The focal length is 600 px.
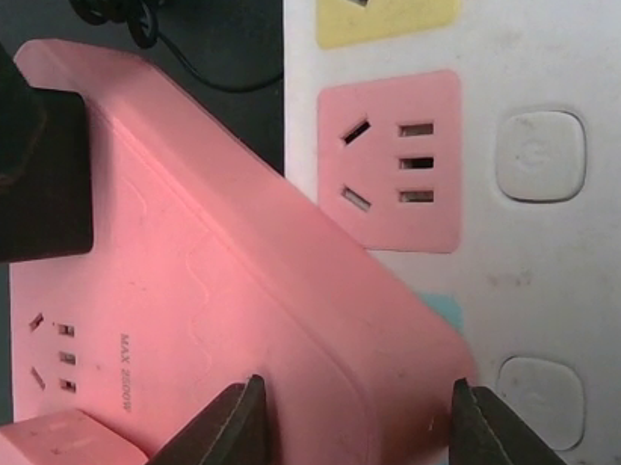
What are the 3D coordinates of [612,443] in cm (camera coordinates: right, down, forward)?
(4.7, 3.3, 9.0)

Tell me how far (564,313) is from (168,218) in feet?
0.231

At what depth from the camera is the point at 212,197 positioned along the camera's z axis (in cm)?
10.7

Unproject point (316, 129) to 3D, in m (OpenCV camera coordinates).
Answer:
(0.001, -0.022, 0.124)

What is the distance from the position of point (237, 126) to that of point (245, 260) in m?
0.092

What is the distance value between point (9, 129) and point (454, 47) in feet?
0.253

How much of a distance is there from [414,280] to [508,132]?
32 mm

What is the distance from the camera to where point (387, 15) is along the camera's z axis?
11.2 cm

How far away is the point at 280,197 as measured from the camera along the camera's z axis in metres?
0.120

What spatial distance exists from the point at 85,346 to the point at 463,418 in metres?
0.084

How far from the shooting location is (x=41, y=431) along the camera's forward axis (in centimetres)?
12.2

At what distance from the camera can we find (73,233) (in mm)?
125

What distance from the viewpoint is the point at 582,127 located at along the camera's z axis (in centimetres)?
9.0

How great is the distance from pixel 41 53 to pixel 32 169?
0.112 feet

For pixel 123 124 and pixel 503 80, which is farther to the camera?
pixel 123 124

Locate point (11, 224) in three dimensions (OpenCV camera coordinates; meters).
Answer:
(-0.057, -0.002, 0.117)

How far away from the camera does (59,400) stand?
139 mm

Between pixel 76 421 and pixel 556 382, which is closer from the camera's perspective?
pixel 556 382

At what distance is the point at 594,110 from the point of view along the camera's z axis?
0.089 meters

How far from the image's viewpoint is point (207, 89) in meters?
0.190

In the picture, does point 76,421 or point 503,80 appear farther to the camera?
point 76,421
